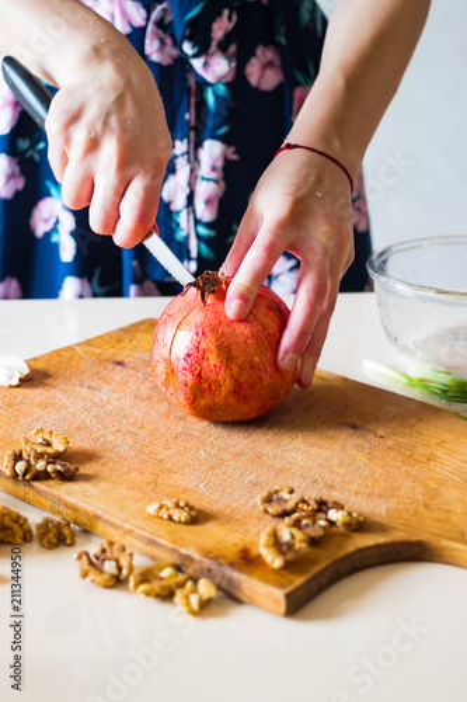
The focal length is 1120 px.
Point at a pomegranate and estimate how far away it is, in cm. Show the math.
Pixel: (220, 353)
Endpoints: (173, 299), (269, 409)
Size in the image = sqrt((269 - 173)^2 + (409 - 299)^2) = 146 px
True size ≈ 9.5 cm
Distance from the camera = focal length * true size / size in the image = 1120 * 9.5 / 146 = 72.9 cm
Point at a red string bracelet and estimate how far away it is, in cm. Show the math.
Pixel: (316, 150)
Endpoints: (283, 143), (352, 179)
Size in the image = sqrt((352 - 283)^2 + (179 - 143)^2) = 78 px
True size ≈ 5.5 cm
Distance from the camera = focal length * true size / size in the image = 1120 * 5.5 / 78 = 79.0 cm
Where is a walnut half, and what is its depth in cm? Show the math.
Pixel: (157, 580)
Endpoints: (129, 581), (187, 577)
Size in the image = sqrt((187 - 129)^2 + (581 - 577)^2) = 58 px
True size ≈ 3.1 cm
Distance from the camera = focal length * true size / size in the image = 1120 * 3.1 / 58 = 59.9 cm
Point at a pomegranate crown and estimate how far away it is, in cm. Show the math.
Pixel: (206, 284)
Endpoints: (181, 294), (225, 277)
Size in the image = sqrt((225 - 181)^2 + (294 - 277)^2) = 47 px
True size ≈ 3.1 cm
Distance from the camera = focal length * true size / size in the image = 1120 * 3.1 / 47 = 73.9 cm
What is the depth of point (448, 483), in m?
0.679
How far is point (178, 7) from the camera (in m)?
0.941
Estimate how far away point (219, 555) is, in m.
0.604
